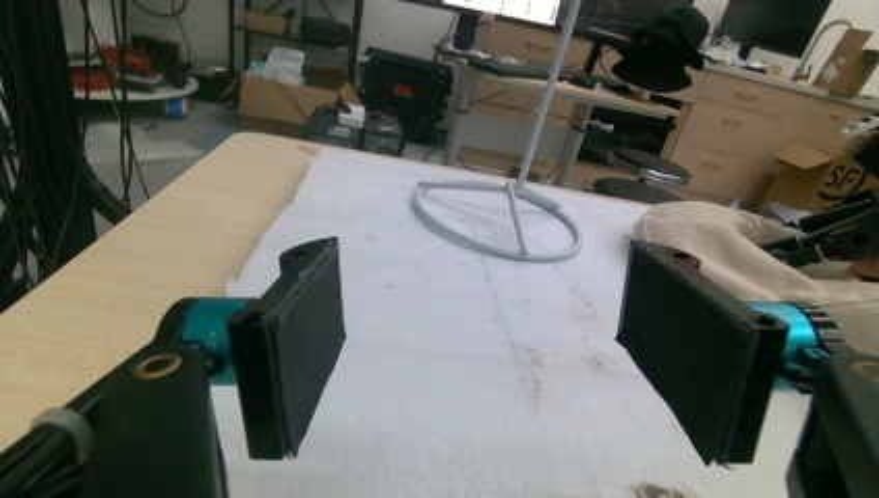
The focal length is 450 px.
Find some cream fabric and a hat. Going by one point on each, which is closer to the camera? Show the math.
Cream fabric: pixel (718, 233), depth ≈ 32.7 cm
Hat: pixel (664, 48), depth ≈ 157.4 cm
Compare the depths: 32.7 < 157.4
Closer to the camera: cream fabric
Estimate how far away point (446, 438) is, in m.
0.17
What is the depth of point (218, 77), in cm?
273.0
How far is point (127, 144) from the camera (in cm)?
88.7
